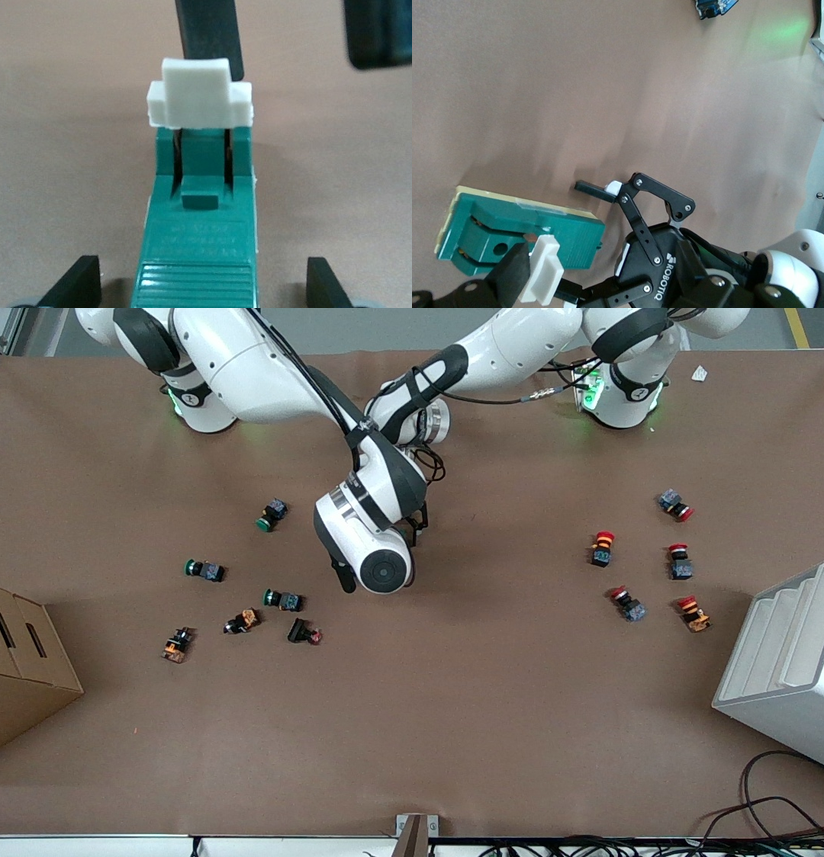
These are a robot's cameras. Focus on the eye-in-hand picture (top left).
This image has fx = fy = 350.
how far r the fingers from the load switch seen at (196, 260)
~4.6 centimeters
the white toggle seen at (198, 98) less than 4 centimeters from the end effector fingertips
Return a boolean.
False
